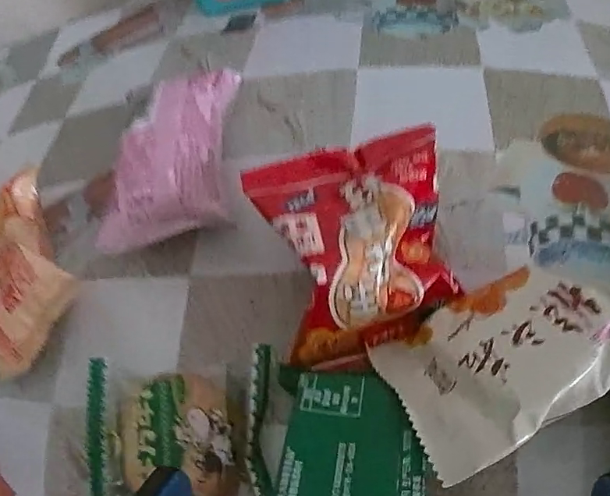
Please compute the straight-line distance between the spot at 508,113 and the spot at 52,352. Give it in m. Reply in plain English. In the real scene, the spot at 508,113 and the spot at 52,352 are separated by 0.245 m, point to point.
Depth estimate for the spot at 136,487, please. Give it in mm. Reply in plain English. From the lens, the spot at 136,487 is about 147 mm away.
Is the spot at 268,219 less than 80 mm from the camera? No
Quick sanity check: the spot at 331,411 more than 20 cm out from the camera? No
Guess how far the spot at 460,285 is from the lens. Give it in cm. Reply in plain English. The spot at 460,285 has a depth from the camera of 15.9 cm.
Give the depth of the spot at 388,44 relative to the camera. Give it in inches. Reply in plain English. The depth of the spot at 388,44 is 10.0 in.
